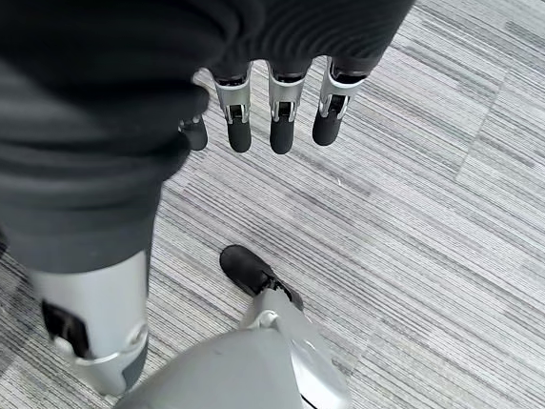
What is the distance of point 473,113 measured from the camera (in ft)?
2.237

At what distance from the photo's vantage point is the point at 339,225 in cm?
61.1

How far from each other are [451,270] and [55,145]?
2.261 feet

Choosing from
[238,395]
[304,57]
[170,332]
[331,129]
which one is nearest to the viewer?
[304,57]

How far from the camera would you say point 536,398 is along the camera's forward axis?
1.904ft

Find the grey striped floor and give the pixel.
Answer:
[459,212]

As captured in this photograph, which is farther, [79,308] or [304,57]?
[304,57]

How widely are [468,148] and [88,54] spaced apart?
0.760 meters

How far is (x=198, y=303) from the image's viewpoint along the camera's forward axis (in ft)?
1.858

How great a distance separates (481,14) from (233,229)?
75.4cm

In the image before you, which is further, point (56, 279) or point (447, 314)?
point (447, 314)

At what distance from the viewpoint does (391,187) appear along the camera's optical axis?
63.4 cm

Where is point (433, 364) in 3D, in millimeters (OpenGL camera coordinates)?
(299, -300, -574)

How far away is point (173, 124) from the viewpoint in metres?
0.060

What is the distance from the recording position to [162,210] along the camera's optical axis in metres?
0.597

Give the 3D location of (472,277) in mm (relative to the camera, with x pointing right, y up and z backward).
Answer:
(388, -144, -612)

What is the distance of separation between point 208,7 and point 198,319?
1.909 feet

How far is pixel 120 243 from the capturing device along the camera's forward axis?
0.212ft
